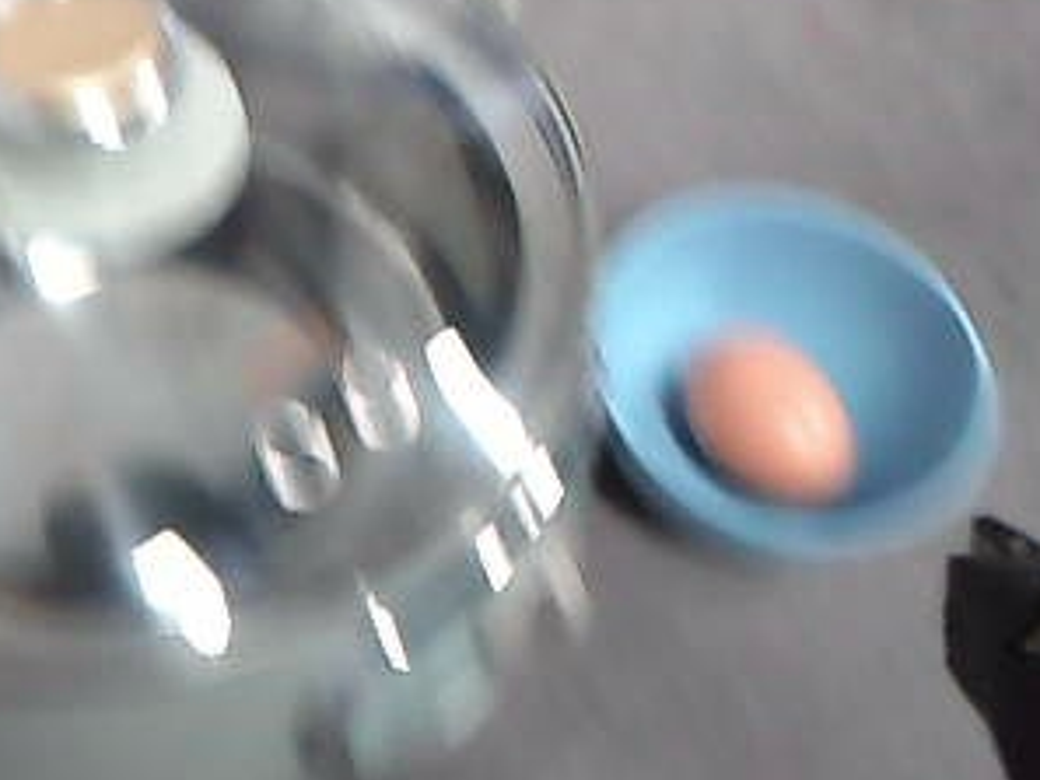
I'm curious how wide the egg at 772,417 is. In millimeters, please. around 43 mm
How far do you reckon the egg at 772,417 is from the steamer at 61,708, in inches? around 9.5 in
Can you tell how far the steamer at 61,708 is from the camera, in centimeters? around 31.0 cm
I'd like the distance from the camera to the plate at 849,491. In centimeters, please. around 47.3 cm
